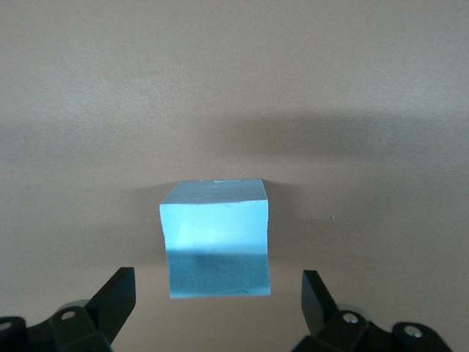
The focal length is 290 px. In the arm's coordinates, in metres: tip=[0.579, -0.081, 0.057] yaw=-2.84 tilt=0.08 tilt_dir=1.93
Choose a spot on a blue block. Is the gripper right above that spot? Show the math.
Blue block: at (214, 220)
Where the gripper would land: (218, 286)
Offset right in the image ~ -0.001 m
Offset up in the image ~ 0.041 m
Image right, in the arm's axes = (cos(yaw), sin(yaw)) = (cos(-2.84), sin(-2.84)) = (-0.955, -0.297)
Image up, in the arm's axes = (-sin(yaw), cos(yaw)) = (0.297, -0.955)
Move = offset right * image right + offset up * image up = -0.001 * (-0.955, -0.297) + 0.041 * (0.297, -0.955) = (0.013, -0.039) m
Goal = tip + move = (0.579, -0.081) + (0.013, -0.039) = (0.592, -0.120) m
Distance to move = sqrt(0.013**2 + (-0.039)**2) = 0.041 m
Lined up (within 0.02 m)? 0.041 >= 0.02, so no
